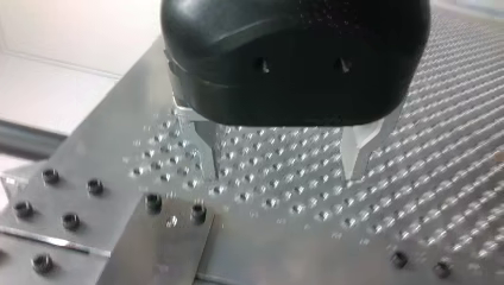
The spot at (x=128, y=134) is 0.0 cm above the tabletop.
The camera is 19.9 cm above the tabletop.
